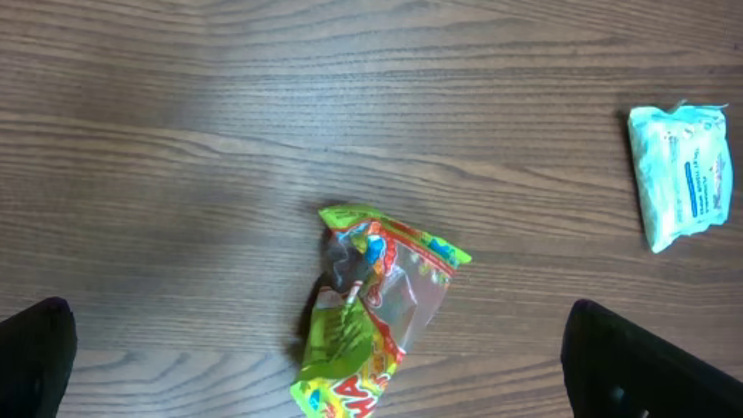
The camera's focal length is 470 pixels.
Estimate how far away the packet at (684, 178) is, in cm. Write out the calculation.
Physical size ≈ 10.8 cm
Opposite edges: (674, 109), (692, 232)
Size in the image = √((692 - 674)² + (232 - 109)²) = 124 px
Depth = focal length × physical size / size in the image = 470 × 10.8 / 124 = 40.9 cm
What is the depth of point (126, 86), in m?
0.321
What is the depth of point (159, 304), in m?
0.335
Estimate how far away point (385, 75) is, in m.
0.358
